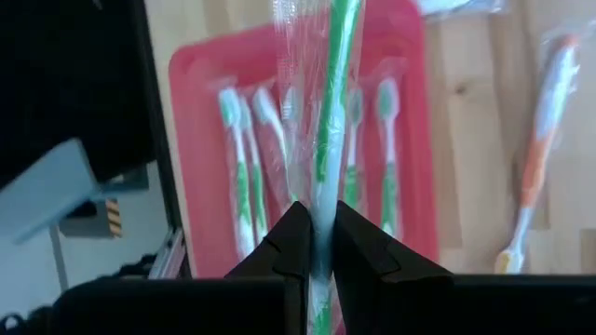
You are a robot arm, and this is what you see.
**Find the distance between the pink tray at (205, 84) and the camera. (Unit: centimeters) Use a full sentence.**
The pink tray at (205, 84) lies at roughly 25 centimeters from the camera.

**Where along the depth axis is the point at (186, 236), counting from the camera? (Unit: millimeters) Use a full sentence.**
The point at (186, 236) lies at roughly 333 millimeters from the camera.

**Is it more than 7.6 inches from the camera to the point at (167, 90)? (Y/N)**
Y.

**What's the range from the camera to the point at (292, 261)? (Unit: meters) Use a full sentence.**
The range from the camera to the point at (292, 261) is 0.06 meters.

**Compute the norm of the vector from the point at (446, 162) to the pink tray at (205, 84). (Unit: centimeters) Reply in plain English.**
Straight-line distance, the point at (446, 162) to the pink tray at (205, 84): 21 centimeters.

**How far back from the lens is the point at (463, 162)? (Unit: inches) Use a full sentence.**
Relative to the camera, the point at (463, 162) sits at a depth of 9 inches.

